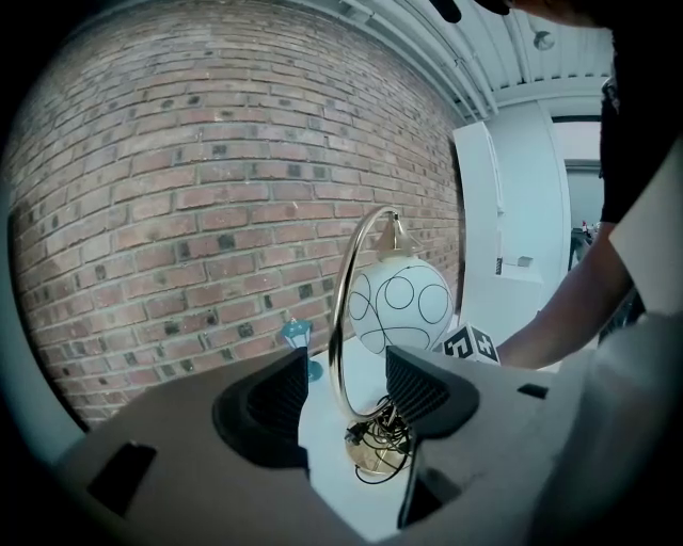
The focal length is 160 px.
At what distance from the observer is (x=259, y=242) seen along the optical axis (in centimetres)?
38.0

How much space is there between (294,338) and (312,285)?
169 millimetres

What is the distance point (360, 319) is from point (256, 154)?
1.530ft

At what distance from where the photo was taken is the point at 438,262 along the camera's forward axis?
0.934 meters

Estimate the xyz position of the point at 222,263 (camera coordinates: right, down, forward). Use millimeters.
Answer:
(-294, -17, 335)

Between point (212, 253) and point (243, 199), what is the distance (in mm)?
150

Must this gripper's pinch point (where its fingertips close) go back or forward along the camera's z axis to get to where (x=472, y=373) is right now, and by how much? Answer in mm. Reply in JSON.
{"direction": "back", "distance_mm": 64}

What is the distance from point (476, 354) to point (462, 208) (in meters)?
1.444

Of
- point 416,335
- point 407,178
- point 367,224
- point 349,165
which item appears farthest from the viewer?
point 407,178

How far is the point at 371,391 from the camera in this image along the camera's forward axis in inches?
13.83

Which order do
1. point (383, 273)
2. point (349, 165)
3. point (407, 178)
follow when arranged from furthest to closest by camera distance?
point (407, 178) > point (349, 165) > point (383, 273)

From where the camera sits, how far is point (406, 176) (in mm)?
668

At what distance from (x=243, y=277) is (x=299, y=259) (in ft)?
0.514

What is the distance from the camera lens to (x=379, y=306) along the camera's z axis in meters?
0.154

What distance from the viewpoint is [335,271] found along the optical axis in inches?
20.49

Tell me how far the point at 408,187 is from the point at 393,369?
80.5 centimetres

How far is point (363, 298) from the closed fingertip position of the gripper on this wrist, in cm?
6.9

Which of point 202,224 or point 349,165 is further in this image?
point 349,165

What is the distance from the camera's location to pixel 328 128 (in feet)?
1.410

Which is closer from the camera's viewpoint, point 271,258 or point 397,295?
point 397,295

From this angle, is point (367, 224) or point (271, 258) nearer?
point (367, 224)

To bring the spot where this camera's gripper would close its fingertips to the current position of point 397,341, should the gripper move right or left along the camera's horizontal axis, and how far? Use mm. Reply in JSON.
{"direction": "right", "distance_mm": 45}

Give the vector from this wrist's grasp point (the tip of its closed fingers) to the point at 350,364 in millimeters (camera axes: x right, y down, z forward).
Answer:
(12, 235, 347)

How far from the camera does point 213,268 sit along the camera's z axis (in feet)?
1.065

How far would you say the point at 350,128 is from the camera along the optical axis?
0.474 m

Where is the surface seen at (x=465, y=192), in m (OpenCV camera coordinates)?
(0.909, -0.589, 0.963)

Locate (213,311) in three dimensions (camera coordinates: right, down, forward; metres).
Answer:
(-0.325, 0.102, 0.332)
